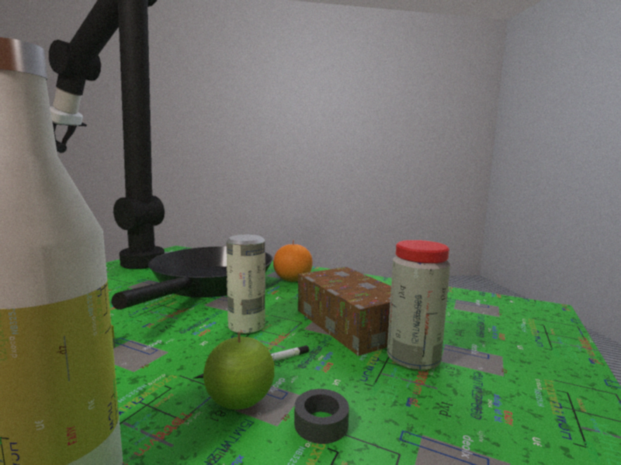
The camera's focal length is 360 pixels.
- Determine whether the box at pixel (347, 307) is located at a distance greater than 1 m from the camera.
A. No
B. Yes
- A. No
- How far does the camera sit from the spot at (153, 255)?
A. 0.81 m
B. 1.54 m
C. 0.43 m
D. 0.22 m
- A. 0.81 m
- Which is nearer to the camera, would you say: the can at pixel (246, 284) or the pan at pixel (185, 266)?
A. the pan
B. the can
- B. the can
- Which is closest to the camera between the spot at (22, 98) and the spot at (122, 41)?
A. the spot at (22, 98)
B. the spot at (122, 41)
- A. the spot at (22, 98)
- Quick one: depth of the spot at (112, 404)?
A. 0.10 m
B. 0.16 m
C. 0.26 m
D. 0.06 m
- C. 0.26 m
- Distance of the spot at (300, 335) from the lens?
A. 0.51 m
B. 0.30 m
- A. 0.51 m
